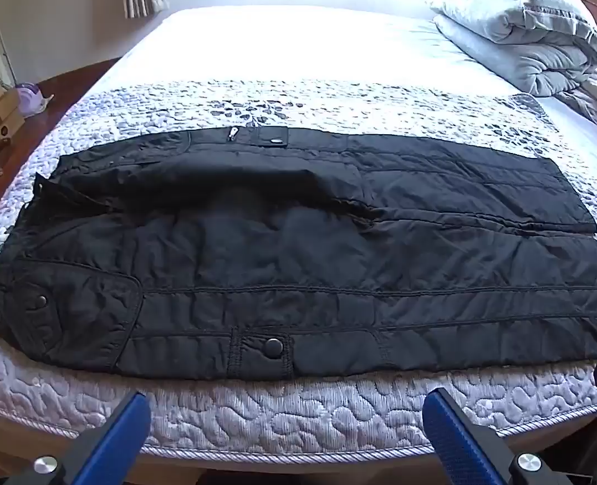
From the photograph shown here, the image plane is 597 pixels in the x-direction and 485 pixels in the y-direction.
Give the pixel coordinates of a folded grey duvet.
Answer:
[519,23]

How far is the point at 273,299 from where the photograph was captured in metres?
0.26

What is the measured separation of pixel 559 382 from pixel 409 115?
586 mm

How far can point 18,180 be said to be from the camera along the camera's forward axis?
49.9cm

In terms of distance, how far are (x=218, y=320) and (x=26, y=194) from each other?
0.50 metres

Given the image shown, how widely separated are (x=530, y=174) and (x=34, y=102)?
8.598 ft

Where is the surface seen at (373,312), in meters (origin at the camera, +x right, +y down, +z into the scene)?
(0.060, 0.054, 0.262)

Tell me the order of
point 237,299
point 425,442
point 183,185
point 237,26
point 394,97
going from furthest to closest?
point 237,26 → point 394,97 → point 183,185 → point 237,299 → point 425,442

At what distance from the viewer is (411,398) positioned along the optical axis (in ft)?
0.73

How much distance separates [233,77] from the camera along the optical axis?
759 mm

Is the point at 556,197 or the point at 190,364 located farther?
the point at 556,197

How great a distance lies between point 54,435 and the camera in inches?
7.36

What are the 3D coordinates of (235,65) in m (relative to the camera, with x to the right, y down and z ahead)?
(-0.161, -0.480, 0.816)

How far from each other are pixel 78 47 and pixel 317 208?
8.050 feet

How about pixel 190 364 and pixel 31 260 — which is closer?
pixel 190 364

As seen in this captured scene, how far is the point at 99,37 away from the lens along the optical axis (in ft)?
5.52

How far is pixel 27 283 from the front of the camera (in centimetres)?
26.5

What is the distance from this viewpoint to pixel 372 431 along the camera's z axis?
0.683 feet

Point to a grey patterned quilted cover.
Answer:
(230, 416)
